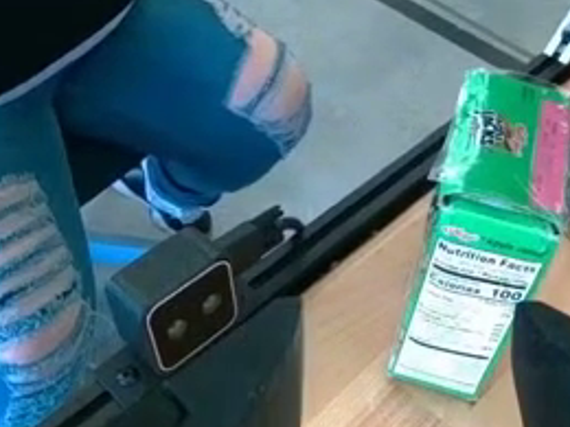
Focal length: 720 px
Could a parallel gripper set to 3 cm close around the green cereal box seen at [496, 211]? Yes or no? No
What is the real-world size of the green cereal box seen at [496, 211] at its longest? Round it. 14 cm
